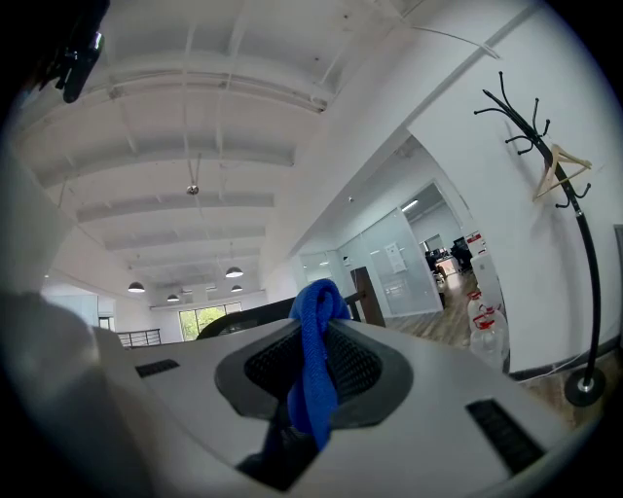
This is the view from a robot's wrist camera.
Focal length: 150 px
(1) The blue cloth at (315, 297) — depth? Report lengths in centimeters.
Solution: Approximately 9.8 cm.
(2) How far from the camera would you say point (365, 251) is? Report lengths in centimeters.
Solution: I'd say 383.0 cm.
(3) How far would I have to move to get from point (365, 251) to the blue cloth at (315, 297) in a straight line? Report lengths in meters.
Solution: Just about 3.974 m.
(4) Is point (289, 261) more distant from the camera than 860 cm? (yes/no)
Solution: No.
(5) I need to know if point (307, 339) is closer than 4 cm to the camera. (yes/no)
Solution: No.
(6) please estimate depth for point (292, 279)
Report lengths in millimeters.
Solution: Point (292, 279) sits about 3819 mm away.
